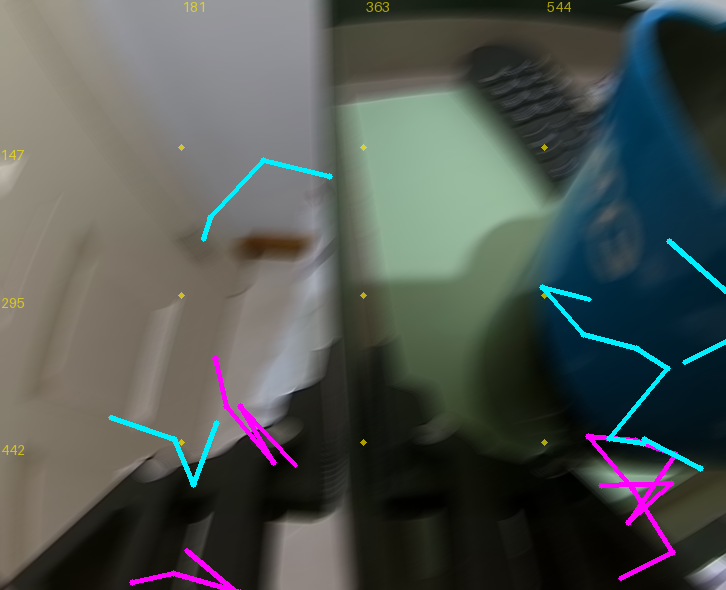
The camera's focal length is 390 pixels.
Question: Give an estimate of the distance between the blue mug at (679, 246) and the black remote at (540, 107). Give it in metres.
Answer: 0.184

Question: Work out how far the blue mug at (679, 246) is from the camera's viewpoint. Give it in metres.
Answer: 0.033

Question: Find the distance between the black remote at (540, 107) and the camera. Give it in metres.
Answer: 0.177

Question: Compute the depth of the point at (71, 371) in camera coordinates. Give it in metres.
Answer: 0.561

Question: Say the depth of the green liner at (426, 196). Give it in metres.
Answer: 0.186

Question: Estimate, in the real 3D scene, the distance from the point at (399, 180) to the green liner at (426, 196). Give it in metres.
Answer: 0.017

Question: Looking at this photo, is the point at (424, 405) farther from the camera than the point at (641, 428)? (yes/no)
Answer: yes

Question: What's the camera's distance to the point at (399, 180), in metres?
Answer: 0.192

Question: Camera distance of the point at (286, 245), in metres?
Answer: 1.147

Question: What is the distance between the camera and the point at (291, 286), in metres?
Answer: 1.145

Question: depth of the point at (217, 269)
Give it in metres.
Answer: 1.052

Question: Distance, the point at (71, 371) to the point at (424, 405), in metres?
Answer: 0.742

